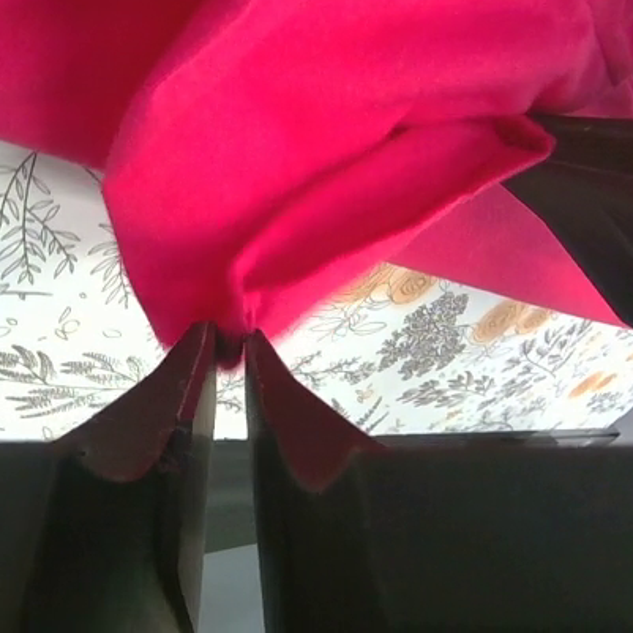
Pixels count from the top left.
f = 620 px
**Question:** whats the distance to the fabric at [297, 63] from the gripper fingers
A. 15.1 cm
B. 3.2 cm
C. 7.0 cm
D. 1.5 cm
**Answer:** C

